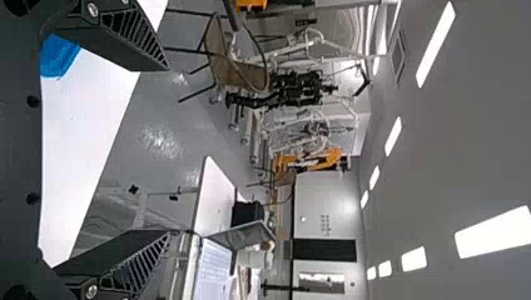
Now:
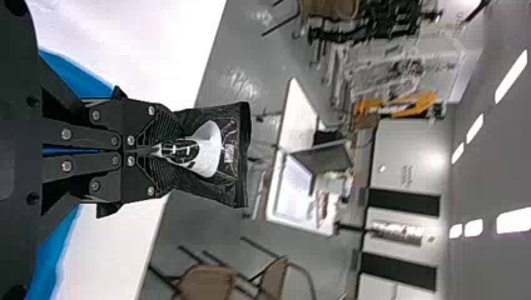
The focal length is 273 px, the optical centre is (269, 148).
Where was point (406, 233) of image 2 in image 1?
[330, 280]
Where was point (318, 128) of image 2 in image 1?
[237, 199]
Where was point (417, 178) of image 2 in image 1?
[334, 225]
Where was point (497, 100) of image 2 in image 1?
[388, 154]
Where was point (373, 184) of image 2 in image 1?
[297, 235]
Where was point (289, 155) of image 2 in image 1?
[206, 238]
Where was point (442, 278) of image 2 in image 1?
out of view
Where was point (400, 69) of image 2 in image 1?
[310, 130]
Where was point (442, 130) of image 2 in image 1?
[350, 180]
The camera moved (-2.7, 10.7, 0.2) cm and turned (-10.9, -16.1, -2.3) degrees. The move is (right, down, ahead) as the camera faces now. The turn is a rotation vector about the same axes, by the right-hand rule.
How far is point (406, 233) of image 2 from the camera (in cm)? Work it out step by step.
In image 1: (330, 280)
Lens distortion: small
Corrected for the turn = (330, 280) rotated by (10.9, 16.1, 2.3) degrees = (406, 234)
Parallax in y = 234 - 233 = 1 px, too small to triangulate
Depth by eye: about 765.5 cm
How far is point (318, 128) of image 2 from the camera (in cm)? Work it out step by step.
In image 1: (237, 199)
Lens distortion: small
Corrected for the turn = (237, 199) rotated by (10.9, 16.1, 2.3) degrees = (313, 147)
Parallax in y = 147 - 128 = 19 px
Pixels from centre = 147 - 148 = -1 px
Depth = (focal length * move down - pixels from centre * move ahead) / parallax = (273 * 10.7 - (-1) * 0.2) / 19 = (2921.1 - (-0.2)) / 19 = 2921.3 / 19 = 153.8 cm
